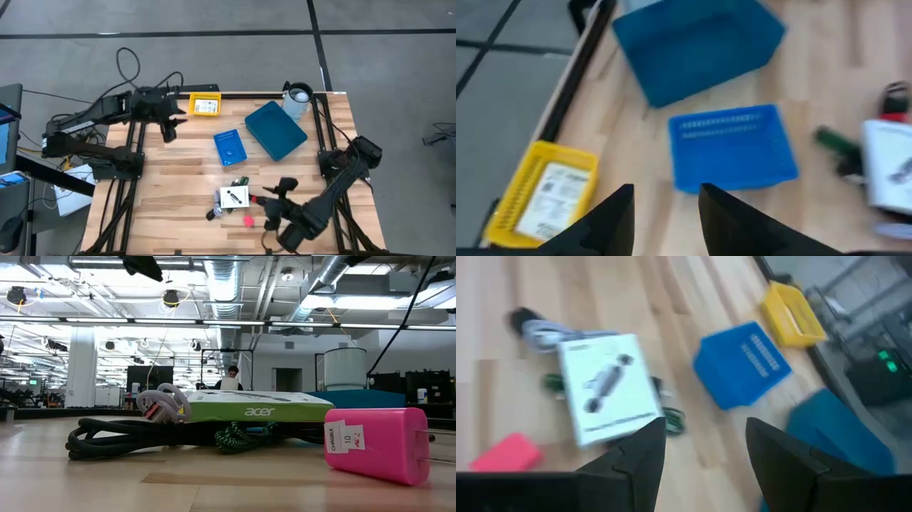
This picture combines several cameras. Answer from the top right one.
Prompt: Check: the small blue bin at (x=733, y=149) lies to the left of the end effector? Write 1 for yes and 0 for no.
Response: 0

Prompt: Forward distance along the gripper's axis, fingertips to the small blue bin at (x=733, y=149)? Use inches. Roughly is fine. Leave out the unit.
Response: 12

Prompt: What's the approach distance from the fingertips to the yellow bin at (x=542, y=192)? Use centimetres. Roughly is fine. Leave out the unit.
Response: 27

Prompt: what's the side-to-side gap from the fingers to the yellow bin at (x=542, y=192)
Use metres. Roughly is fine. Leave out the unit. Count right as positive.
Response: -0.16

